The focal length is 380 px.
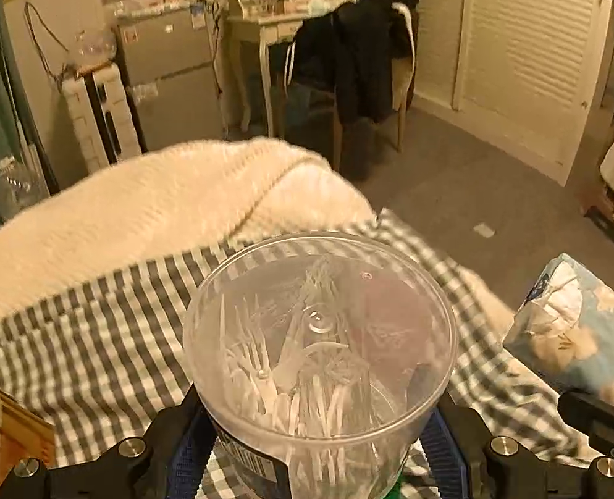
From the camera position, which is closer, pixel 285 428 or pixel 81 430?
pixel 285 428

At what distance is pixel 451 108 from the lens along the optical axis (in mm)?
2145

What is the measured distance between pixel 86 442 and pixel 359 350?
29.9 cm

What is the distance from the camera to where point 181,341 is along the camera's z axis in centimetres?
31.0

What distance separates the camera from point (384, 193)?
161.5 cm

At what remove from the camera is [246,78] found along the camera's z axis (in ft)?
6.342

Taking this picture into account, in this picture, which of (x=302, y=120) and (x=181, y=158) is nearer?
(x=181, y=158)

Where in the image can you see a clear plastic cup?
[318, 366]

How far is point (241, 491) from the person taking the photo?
0.732 ft

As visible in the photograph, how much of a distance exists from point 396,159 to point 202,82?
3.315ft

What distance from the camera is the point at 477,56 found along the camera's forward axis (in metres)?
1.804

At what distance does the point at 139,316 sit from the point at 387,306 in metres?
0.293

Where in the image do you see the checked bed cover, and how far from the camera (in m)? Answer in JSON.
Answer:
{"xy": [114, 348], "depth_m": 0.295}

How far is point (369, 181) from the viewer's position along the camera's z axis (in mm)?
1682

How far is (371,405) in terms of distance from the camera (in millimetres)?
70

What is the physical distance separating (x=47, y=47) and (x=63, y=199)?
1.582m

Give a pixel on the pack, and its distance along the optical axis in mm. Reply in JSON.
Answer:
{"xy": [590, 335], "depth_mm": 124}

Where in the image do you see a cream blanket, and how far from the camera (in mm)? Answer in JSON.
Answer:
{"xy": [83, 236], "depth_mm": 421}

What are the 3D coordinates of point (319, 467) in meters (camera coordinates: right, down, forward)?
(0.002, 0.043, 0.066)

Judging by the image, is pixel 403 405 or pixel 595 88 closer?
pixel 403 405

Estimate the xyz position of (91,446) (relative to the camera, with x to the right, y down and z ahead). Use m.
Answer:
(-0.184, 0.161, 0.251)
